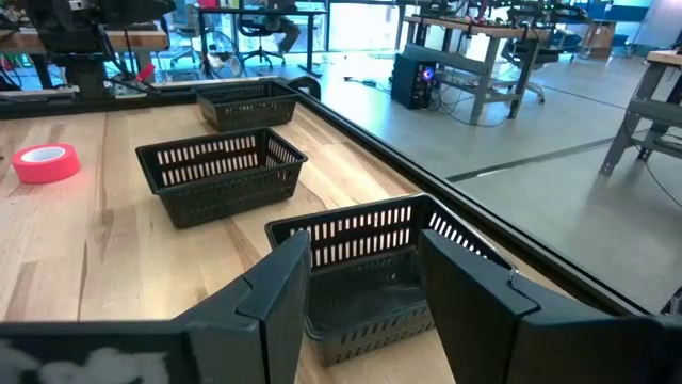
Operator: As the camera sees it, are both 'the gripper isn't left of the pink tape roll' and 'the pink tape roll isn't right of the gripper' true?
Robot: yes
Operator: Would an arrow drawn from the gripper pointing away from the pink tape roll aim to the right or left?
Robot: right
